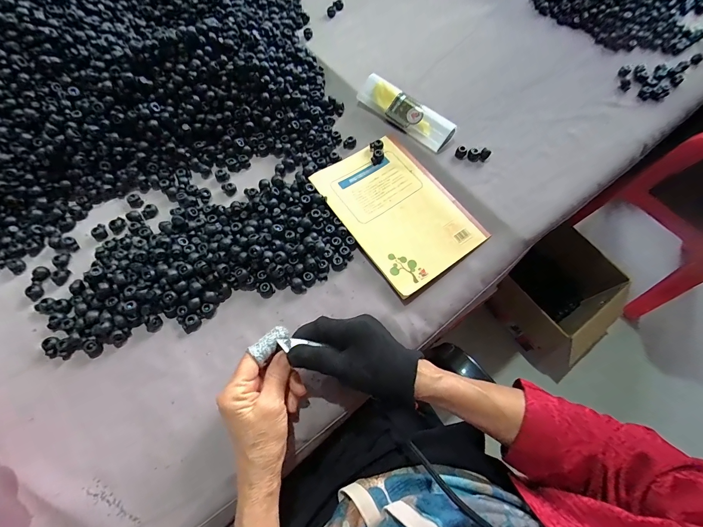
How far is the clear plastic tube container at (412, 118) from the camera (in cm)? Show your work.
Edges: (363, 84), (449, 141)
Physical span ≈ 14.7 cm
Apparent span = √((449 - 363)² + (141 - 84)²) = 103 px
Focal length ≈ 330 px
Distance from the camera = focal length × physical span / apparent span = 330 × 14.7 / 103 = 47.1 cm
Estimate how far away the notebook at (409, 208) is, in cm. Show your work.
Edges: (357, 151), (447, 269)
Physical span ≈ 19.2 cm
Apparent span = √((447 - 357)² + (269 - 151)²) = 148 px
Distance from the camera = focal length × physical span / apparent span = 330 × 19.2 / 148 = 42.8 cm
